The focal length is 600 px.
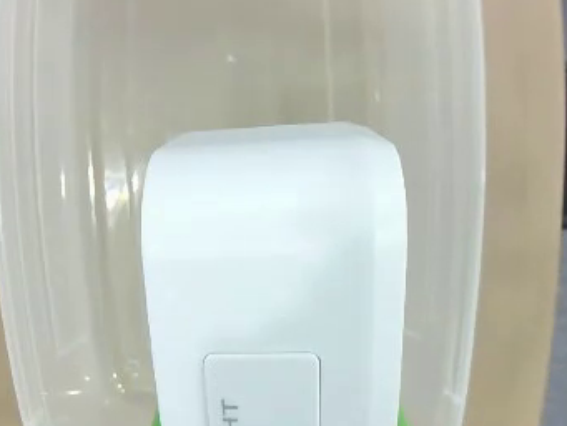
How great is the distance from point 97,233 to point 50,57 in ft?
0.350

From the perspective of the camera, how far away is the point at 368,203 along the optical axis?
9.6cm

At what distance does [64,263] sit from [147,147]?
0.278ft

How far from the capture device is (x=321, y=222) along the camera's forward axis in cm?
9.6

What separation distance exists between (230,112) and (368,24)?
96 mm

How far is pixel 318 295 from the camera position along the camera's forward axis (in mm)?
97

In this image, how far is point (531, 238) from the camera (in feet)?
1.238

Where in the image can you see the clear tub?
(24,85)

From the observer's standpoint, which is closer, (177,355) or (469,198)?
(177,355)

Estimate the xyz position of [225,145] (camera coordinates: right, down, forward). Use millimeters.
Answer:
(-10, -11, 102)

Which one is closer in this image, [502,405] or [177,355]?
[177,355]

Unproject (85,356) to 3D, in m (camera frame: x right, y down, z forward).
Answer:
(-0.120, 0.086, 0.347)

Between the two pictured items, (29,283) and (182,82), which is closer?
(29,283)

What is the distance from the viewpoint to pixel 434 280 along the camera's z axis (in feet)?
0.947

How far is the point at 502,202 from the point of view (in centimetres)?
37.1

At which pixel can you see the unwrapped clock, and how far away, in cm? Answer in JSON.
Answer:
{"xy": [271, 318], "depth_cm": 9.8}

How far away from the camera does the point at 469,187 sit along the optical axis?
0.263 meters

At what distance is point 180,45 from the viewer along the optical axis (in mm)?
335

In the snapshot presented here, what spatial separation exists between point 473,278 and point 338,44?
0.521 feet
